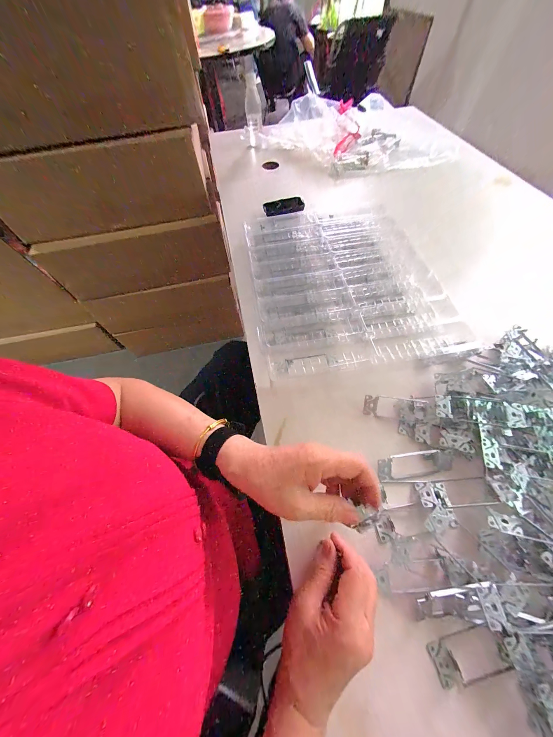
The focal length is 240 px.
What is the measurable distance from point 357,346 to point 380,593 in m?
0.325

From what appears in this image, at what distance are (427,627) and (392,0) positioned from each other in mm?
2605

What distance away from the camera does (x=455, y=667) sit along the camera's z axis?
0.814ft

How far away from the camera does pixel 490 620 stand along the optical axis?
0.776 ft

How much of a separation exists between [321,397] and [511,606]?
11.75 inches

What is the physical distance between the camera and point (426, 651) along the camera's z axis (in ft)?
0.840

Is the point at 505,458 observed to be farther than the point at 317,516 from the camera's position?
Yes

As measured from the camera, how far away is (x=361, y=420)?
0.382 m

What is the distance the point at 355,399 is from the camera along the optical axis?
0.389 meters

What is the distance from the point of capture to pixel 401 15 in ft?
3.984

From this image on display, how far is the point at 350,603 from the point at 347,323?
0.390 meters

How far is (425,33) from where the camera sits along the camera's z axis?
52.14 inches

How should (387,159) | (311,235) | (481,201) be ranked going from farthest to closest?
1. (387,159)
2. (481,201)
3. (311,235)

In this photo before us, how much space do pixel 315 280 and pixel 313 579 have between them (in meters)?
0.465

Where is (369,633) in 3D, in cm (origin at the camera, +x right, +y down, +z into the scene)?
(8.9, 25.3, 22.8)

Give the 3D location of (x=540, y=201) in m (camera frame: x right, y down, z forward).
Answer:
(0.761, -0.483, 0.688)

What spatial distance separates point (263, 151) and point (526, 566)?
124.5 centimetres

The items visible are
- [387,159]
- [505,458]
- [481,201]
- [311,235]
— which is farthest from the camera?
[387,159]

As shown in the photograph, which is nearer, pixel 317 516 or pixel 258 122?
pixel 317 516

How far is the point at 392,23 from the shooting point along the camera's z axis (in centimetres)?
123.6

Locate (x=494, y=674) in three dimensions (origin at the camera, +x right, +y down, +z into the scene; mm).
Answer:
(224, 314, 244)

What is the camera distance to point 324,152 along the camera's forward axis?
2.585ft

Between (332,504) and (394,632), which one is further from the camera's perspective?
(394,632)
